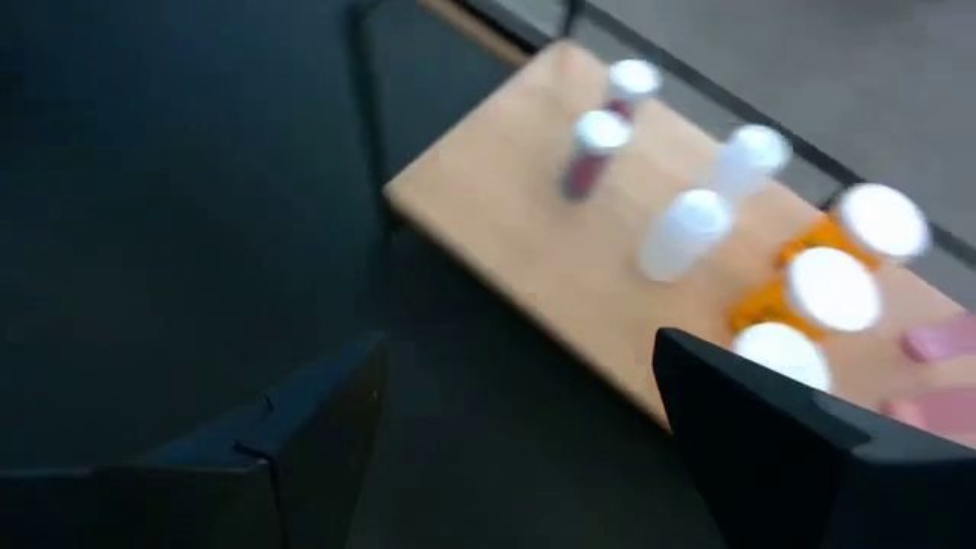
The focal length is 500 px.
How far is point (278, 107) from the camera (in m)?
0.391
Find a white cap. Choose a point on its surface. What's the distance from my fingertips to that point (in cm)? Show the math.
Where the fingertips would meet: at (534, 358), depth ≈ 10.9 cm
White cap: at (831, 288), depth ≈ 24.4 cm
Ahead = object depth − fingertip depth = 24.4 − 10.9 = 13.5 cm
Right of the fingertips ≈ 16.1 cm
Down from the fingertips ≈ -1.1 cm
Straight-line distance = √(ahead² + right² + down²) = √(13.5² + 16.1² + (-1.1)²) = 21.0 cm
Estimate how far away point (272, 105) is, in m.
0.391
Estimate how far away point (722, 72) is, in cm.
162.6
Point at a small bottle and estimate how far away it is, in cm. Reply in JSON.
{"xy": [696, 221], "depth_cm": 25.9}
